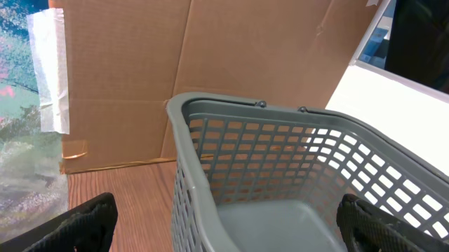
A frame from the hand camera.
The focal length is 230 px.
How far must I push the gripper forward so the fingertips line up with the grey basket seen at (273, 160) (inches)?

12.6 inches forward.

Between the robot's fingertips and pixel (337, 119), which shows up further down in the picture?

The robot's fingertips are further down in the picture.

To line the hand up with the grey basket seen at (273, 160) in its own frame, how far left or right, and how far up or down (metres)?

It's 0.098 metres right and 0.198 metres down in the gripper's frame.

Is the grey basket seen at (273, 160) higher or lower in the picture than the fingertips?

The grey basket seen at (273, 160) is higher in the picture.

